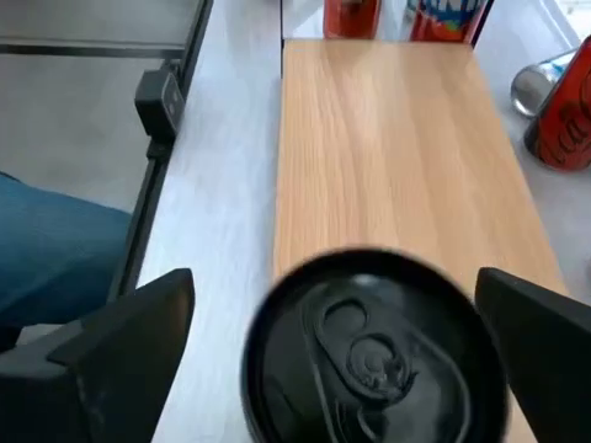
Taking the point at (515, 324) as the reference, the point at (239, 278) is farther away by 21.6 cm.
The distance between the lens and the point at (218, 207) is 34.8 cm.
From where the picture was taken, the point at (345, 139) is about 33.2 cm away.
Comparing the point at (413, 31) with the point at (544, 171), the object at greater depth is the point at (413, 31).
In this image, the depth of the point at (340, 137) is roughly 33.3 cm.
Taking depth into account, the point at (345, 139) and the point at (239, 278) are 14.1 cm apart.
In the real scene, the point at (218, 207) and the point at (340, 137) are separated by 11.9 cm, point to point.
